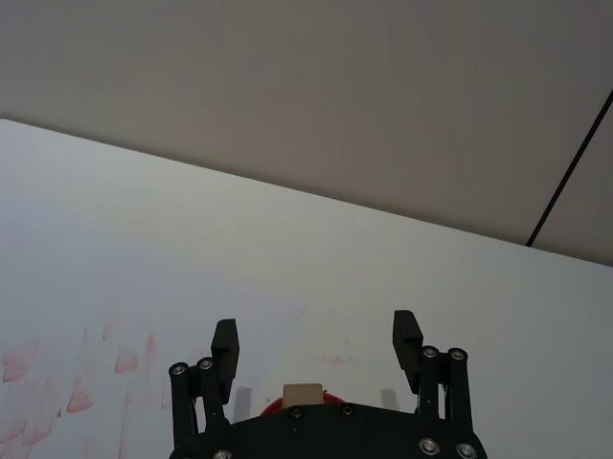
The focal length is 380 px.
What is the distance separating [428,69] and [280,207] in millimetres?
178

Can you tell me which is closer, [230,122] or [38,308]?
[38,308]

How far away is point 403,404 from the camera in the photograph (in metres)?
0.225

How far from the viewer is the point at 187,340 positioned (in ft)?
0.796

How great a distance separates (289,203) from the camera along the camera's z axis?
371 millimetres

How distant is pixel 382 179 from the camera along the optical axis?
39.4 cm

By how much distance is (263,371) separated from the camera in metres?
0.233

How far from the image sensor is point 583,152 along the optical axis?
1.052 ft

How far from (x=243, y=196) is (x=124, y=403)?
0.211 m

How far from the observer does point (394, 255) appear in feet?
1.089

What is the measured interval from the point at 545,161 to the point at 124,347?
368 millimetres

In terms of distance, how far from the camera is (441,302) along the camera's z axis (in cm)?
29.2

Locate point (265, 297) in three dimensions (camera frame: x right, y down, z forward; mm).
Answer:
(-32, 51, 280)

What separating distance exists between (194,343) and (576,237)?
14.17 inches

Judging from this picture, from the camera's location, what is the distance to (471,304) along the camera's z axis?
0.292m

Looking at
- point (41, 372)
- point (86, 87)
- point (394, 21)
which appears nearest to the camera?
point (41, 372)

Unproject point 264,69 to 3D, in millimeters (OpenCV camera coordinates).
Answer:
(-41, -150, 351)

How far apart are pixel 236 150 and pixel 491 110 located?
25.9 cm

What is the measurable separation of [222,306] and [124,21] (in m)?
0.295

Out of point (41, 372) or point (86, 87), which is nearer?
point (41, 372)

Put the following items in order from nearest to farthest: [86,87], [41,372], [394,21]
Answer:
[41,372], [394,21], [86,87]

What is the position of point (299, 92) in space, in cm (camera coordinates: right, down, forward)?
(-0.9, -13.0, 35.6)
